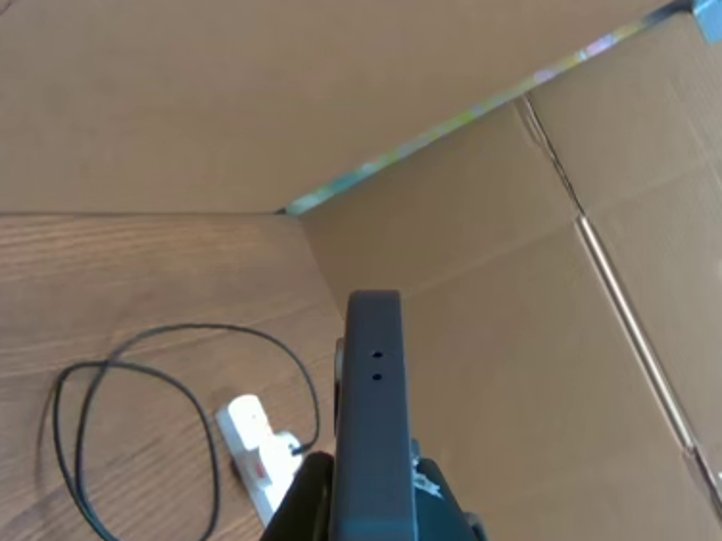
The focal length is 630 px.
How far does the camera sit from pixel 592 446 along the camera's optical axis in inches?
37.65

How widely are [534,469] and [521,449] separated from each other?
36 mm

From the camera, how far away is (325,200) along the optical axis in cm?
111.8

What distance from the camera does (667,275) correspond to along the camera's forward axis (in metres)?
0.902

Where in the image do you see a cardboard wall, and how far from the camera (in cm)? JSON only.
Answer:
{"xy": [152, 52], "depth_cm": 46.9}

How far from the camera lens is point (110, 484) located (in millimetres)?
584

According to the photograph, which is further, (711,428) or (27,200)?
(711,428)

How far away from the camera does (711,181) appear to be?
87.4cm

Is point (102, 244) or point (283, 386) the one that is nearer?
point (102, 244)

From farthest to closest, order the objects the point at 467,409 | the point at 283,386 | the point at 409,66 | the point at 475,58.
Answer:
the point at 467,409 → the point at 283,386 → the point at 475,58 → the point at 409,66

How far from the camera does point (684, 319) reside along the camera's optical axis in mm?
895

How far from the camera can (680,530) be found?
2.987 feet

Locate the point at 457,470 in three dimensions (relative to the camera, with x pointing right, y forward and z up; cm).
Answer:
(16.4, 105.0, -33.8)

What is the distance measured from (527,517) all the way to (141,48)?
894 mm

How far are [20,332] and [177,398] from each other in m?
0.185

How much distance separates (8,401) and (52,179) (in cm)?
20.4

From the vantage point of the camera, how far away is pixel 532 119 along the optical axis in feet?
3.178

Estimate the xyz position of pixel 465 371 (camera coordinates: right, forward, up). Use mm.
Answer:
(174, 1034, -167)
